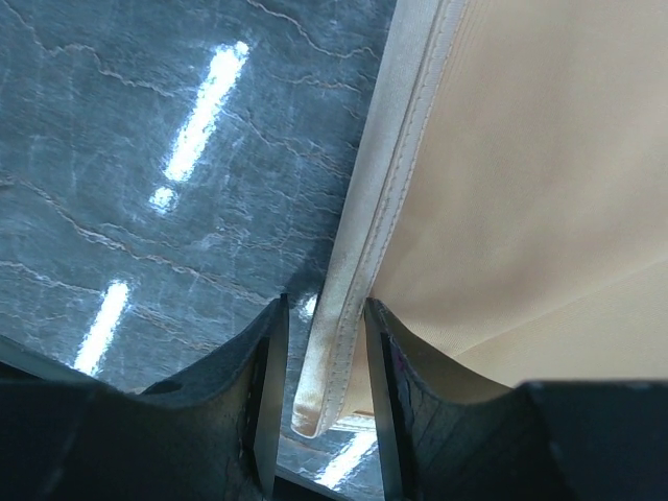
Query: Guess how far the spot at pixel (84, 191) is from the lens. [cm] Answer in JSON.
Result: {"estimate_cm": 14.0}
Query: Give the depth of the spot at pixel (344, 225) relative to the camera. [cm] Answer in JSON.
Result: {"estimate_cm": 14.0}
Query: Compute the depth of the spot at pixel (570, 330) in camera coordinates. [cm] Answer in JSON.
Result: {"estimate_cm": 15.5}
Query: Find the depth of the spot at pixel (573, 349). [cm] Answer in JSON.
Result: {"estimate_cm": 15.8}
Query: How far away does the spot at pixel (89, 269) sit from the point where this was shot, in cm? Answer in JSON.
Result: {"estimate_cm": 15.2}
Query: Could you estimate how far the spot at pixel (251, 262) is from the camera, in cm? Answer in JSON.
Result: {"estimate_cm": 14.9}
